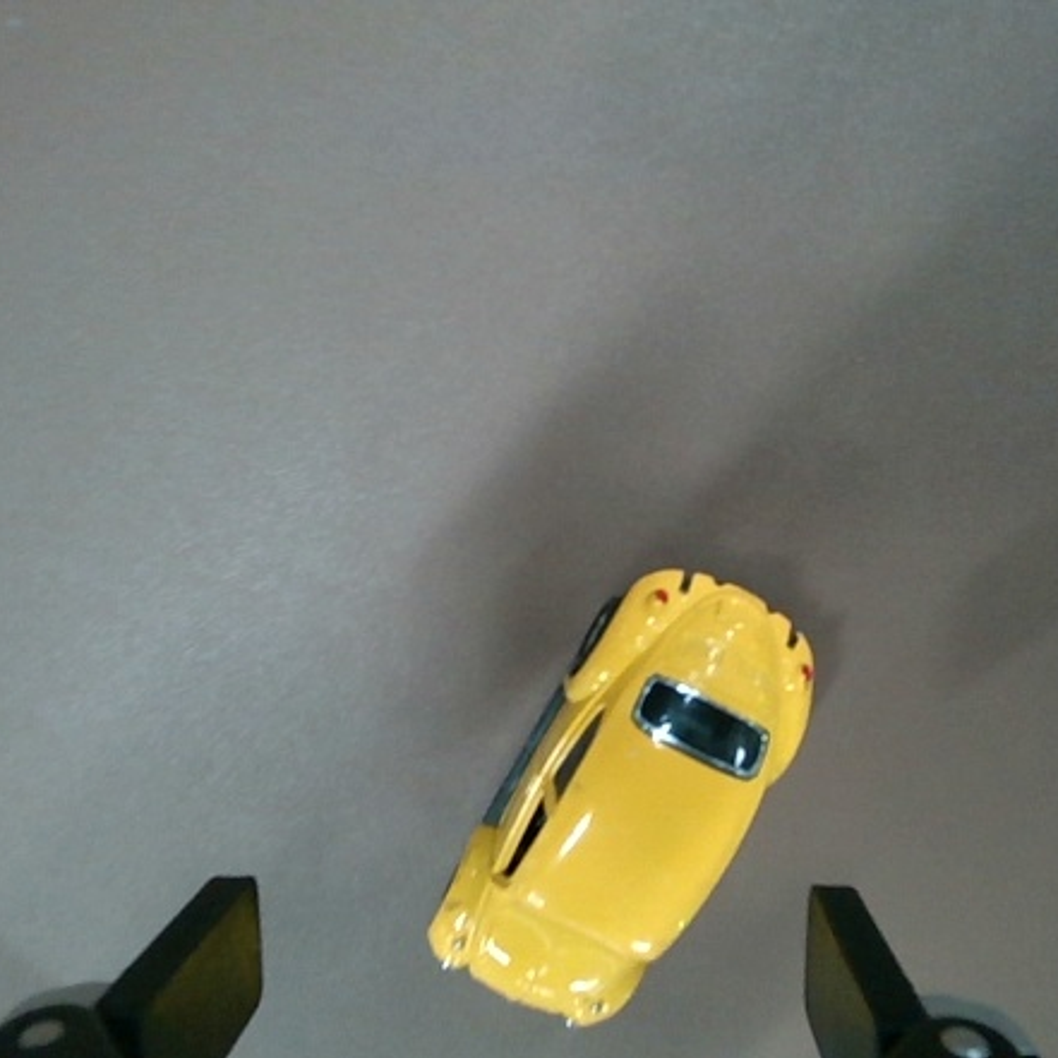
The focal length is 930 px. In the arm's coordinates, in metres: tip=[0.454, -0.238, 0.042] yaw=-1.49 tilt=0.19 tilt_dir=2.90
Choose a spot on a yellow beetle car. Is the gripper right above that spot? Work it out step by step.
Yellow beetle car: pixel (632, 807)
Where the gripper would land: (545, 878)
Offset right in the image ≈ 0.016 m
Offset up in the image ≈ 0.017 m
Image right, in the arm's axes = (cos(yaw), sin(yaw)) = (cos(-1.49), sin(-1.49)) = (0.081, -0.997)
Image up, in the arm's axes = (-sin(yaw), cos(yaw)) = (0.997, 0.081)
Move = offset right × image right + offset up × image up = 0.016 × (0.081, -0.997) + 0.017 × (0.997, 0.081) = (0.018, -0.015) m
Target = tip + move = (0.454, -0.238) + (0.018, -0.015) = (0.472, -0.253) m
Length of the move = √(0.018² + (-0.015)²) = 0.023 m
Lined up (within 0.02 m)? 0.023 ≥ 0.02, so no
